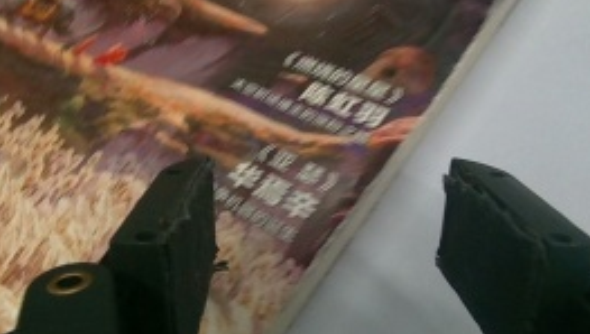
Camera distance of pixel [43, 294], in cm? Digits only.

6.2

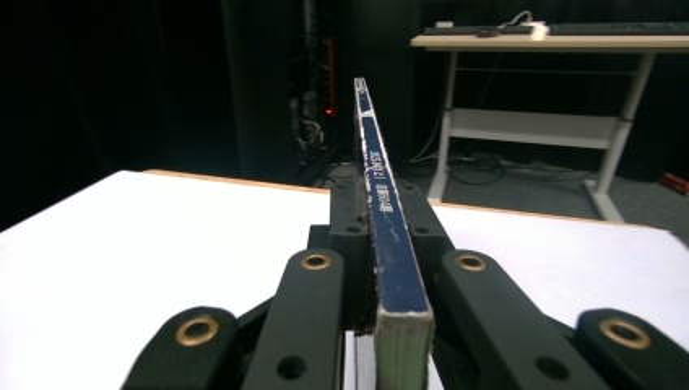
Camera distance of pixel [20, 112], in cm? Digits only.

102.0

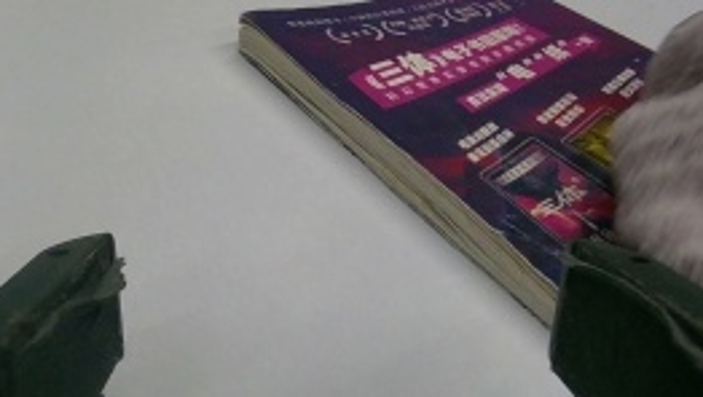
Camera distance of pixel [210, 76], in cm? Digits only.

24.9

